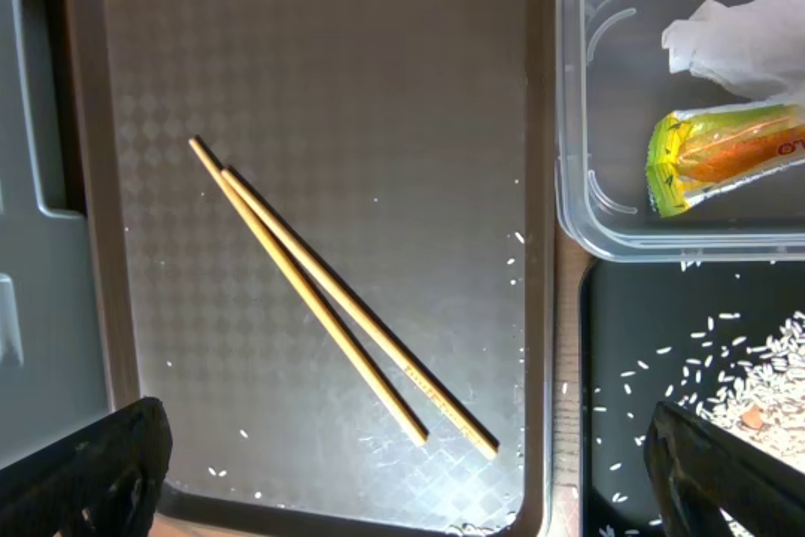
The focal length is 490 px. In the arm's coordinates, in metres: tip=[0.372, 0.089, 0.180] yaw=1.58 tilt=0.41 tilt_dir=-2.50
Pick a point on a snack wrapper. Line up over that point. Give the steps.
Snack wrapper: at (722, 146)
Spot straight below the gripper: (486, 296)
Error right in the image ≈ 0.108 m
Error up in the image ≈ 0.077 m
Image right, in the arm's axes = (cos(yaw), sin(yaw)) = (cos(1.58), sin(1.58)) = (-0.009, 1.000)
Image up, in the arm's axes = (-sin(yaw), cos(yaw)) = (-1.000, -0.009)
Move = error right * image right + error up * image up = 0.108 * (-0.009, 1.000) + 0.077 * (-1.000, -0.009) = (-0.078, 0.107) m
New position = tip + move = (0.372, 0.089) + (-0.078, 0.107) = (0.294, 0.196) m
Length of the move = sqrt((-0.078)^2 + 0.107^2) = 0.132 m
Lined up before moving (within 0.02 m)? 0.132 >= 0.02, so no
